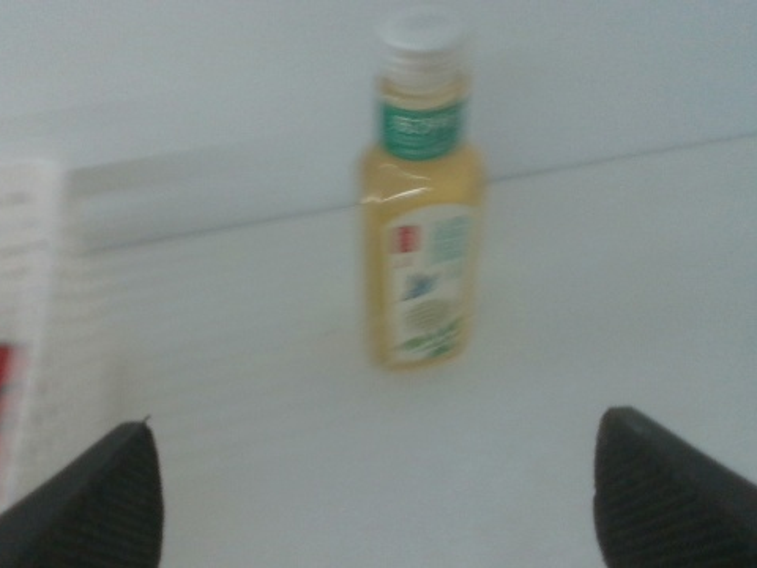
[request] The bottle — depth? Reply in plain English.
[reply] It's about 33.1 centimeters away.
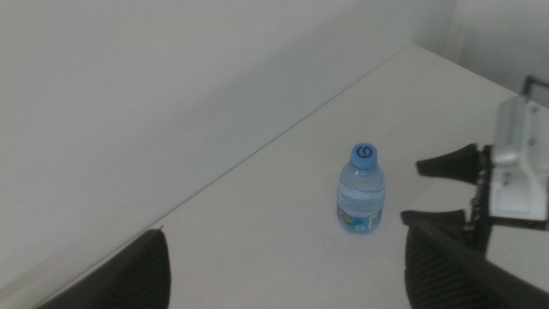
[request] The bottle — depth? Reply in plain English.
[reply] It's about 50.1 centimeters away.
